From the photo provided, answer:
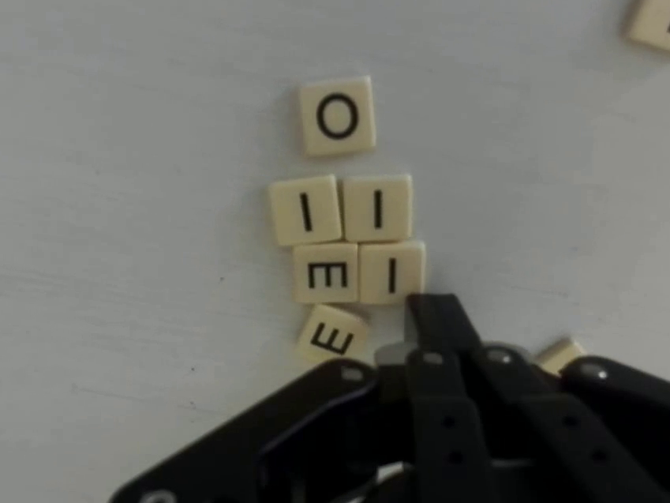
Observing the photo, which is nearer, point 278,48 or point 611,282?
point 278,48

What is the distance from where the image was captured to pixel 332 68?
0.148 meters

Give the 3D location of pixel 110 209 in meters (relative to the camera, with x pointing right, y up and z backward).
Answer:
(-0.062, 0.012, -0.161)

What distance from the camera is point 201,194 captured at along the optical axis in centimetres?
16.0

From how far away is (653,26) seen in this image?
0.145 meters

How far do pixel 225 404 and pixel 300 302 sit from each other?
4.5 cm

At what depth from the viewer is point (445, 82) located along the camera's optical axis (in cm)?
14.9

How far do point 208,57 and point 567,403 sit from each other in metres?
0.114

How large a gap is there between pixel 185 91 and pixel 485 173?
8.2cm

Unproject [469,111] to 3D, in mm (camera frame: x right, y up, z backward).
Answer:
(35, 36, -152)

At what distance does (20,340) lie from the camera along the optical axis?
0.177 metres

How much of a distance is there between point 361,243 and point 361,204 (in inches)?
0.49

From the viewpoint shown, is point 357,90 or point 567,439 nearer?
point 567,439

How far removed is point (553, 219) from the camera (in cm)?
16.4

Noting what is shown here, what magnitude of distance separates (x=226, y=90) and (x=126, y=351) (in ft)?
0.284

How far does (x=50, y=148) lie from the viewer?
0.154 meters

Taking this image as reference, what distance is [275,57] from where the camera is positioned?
14.6cm

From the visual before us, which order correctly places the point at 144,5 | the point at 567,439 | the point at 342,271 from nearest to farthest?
the point at 567,439
the point at 144,5
the point at 342,271

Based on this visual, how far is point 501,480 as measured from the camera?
9.2cm

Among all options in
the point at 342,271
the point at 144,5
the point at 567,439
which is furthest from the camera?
the point at 342,271

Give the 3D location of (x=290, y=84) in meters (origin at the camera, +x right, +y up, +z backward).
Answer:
(-0.012, 0.043, -0.149)

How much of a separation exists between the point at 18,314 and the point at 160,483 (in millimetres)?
110
